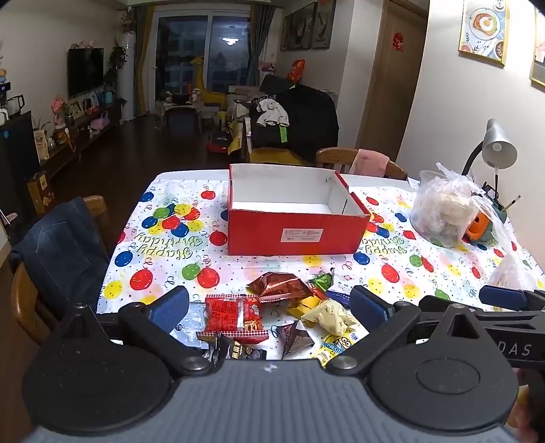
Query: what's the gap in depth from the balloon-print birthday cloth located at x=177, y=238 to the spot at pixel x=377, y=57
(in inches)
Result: 53.9
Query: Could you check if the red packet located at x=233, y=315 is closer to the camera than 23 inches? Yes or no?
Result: Yes.
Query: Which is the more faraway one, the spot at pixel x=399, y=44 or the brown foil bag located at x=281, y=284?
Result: spot at pixel x=399, y=44
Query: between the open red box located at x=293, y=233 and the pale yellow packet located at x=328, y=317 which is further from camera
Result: open red box
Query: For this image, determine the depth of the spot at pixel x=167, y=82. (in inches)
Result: 162.3
